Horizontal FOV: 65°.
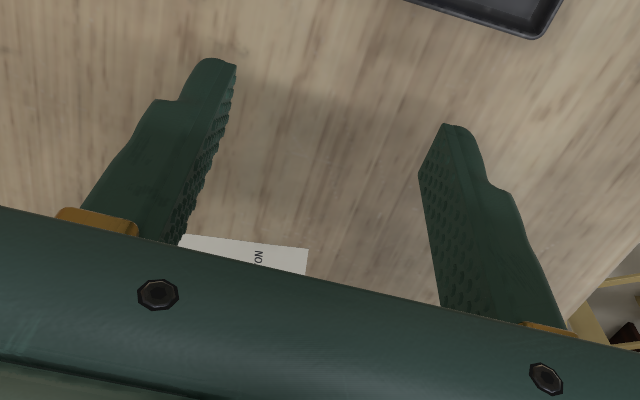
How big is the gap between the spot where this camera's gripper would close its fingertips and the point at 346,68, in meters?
0.03

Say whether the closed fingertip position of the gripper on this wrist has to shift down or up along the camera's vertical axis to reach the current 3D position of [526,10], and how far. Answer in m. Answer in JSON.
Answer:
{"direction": "up", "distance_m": 0.035}

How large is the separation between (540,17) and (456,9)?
1.05 inches

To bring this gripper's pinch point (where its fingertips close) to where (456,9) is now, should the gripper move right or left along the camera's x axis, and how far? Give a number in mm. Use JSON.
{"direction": "right", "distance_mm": 37}

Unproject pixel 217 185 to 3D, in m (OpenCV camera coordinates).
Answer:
(-0.042, -0.006, 0.207)

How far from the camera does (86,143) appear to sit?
7.78 inches

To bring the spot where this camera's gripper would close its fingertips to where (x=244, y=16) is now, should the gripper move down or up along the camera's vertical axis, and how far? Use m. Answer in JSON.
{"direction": "up", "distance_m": 0.036}

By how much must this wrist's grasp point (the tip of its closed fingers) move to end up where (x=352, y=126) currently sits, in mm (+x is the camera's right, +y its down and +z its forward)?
(8, -4, 35)

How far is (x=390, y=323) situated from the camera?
0.07 meters

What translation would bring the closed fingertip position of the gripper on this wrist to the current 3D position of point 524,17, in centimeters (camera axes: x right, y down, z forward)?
(5.9, -3.3, 0.5)

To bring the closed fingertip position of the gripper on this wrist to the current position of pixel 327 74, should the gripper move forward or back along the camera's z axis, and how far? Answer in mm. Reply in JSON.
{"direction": "forward", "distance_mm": 23}

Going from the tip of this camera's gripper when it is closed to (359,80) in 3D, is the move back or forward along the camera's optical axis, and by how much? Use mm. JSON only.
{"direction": "forward", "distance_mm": 24}

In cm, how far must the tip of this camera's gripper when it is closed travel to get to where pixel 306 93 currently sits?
3.3

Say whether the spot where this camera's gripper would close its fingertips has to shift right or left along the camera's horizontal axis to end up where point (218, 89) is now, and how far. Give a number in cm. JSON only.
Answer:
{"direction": "left", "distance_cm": 3.0}

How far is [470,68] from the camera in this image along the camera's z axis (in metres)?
0.17

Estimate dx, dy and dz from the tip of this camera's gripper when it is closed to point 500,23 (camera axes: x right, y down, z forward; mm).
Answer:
(51, -30, 2)

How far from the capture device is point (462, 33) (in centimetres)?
16.3

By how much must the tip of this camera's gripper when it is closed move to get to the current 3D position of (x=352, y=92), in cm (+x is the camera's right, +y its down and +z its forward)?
(0.8, -1.5, 2.7)
